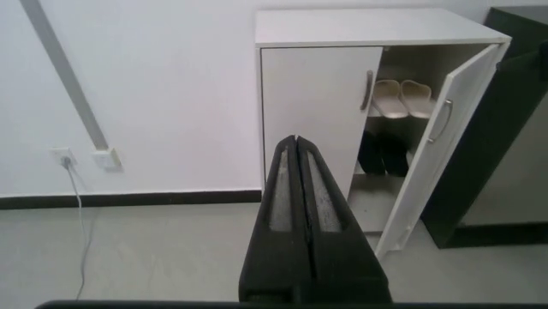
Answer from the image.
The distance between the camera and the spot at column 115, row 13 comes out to 738 mm.
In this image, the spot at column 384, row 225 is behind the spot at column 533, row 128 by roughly 269 mm.
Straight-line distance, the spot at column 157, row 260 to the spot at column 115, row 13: 819 mm.
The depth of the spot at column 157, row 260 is 1044 mm.
